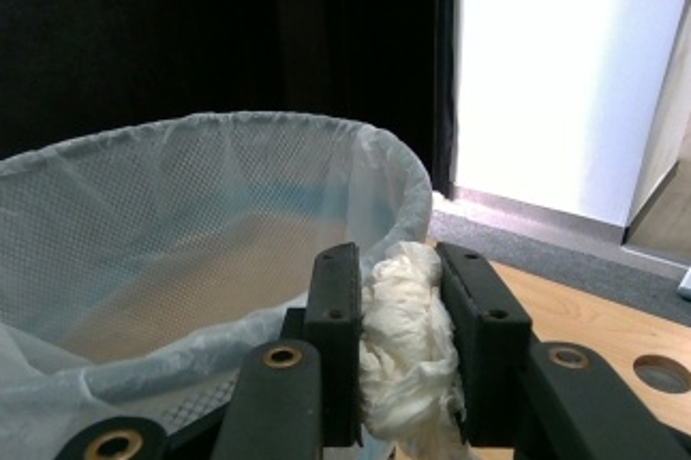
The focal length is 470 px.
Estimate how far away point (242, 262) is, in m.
0.343
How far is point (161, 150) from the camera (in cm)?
30.0
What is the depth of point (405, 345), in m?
0.084
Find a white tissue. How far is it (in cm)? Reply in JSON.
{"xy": [409, 356], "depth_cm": 8.3}
